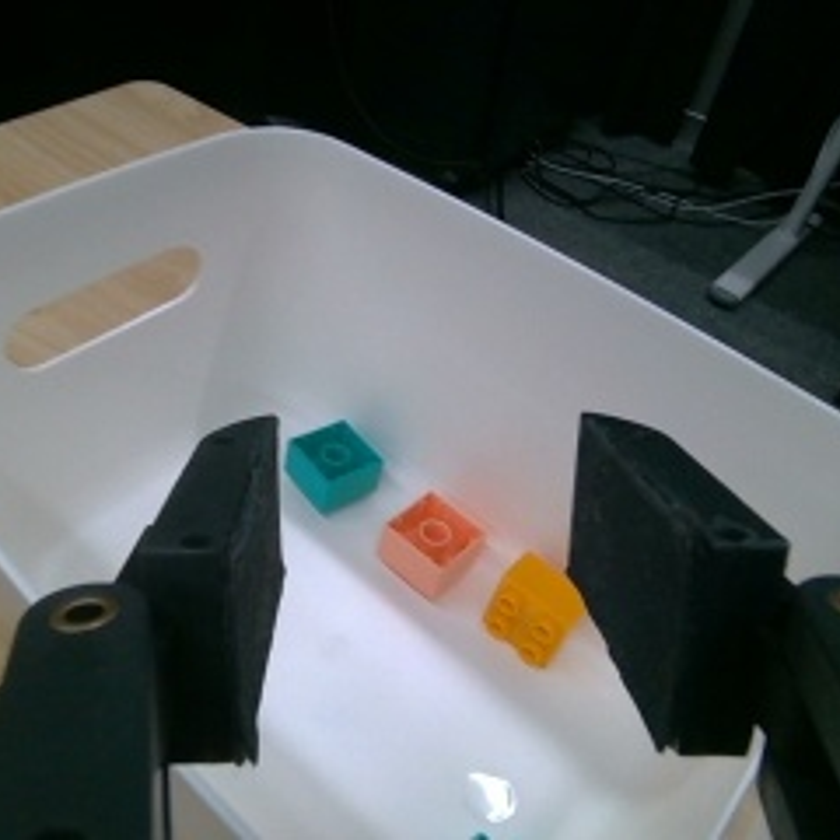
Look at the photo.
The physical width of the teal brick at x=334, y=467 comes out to 1.3 inches.
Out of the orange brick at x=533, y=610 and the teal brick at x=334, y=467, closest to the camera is the orange brick.
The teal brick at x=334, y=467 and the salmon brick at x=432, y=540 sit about 2.1 inches from each other.
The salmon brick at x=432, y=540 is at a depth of 12.3 inches.
